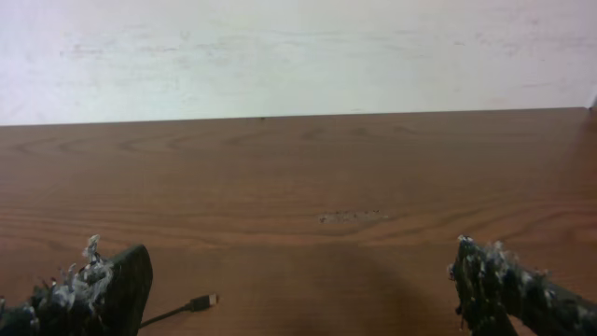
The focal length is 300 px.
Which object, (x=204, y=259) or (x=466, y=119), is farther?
(x=466, y=119)

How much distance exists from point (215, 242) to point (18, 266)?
0.662 ft

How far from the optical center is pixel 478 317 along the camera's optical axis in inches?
3.30

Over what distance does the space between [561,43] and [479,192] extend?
1.244ft

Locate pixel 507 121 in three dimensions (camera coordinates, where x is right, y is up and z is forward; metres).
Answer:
(0.383, 0.081, 0.542)

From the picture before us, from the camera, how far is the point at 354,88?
573 mm

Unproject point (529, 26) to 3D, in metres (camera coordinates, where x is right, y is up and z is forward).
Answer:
(0.404, 0.242, 0.519)

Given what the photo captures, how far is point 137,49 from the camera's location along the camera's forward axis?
0.546 m

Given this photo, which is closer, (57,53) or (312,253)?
(312,253)

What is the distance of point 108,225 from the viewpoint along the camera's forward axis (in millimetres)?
357

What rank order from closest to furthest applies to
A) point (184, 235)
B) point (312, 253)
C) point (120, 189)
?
point (312, 253), point (184, 235), point (120, 189)

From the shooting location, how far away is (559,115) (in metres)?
0.555

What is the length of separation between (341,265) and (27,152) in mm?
576

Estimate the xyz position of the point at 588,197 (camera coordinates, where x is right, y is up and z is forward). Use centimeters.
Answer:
(35.2, -3.7, 36.1)

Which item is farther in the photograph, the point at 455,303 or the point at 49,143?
the point at 49,143

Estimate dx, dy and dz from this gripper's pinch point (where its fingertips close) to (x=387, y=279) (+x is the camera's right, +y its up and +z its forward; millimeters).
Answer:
(85, -69, 184)

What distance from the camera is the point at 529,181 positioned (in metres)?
0.393

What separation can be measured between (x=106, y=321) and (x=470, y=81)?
648 millimetres

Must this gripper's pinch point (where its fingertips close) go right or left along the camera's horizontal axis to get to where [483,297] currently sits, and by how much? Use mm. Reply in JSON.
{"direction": "right", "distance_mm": 51}

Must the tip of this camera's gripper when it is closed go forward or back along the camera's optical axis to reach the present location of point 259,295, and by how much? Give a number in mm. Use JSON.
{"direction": "forward", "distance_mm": 176}

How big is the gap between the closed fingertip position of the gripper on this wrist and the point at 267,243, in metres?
0.235

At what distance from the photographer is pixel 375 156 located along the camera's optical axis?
46.2 cm

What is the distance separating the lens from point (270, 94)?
58.1 centimetres

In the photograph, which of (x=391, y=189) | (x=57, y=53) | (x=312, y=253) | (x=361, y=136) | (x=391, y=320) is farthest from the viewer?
(x=57, y=53)

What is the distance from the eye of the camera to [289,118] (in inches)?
23.41

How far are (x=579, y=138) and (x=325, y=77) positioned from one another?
427 mm

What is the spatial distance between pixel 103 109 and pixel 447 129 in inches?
25.96
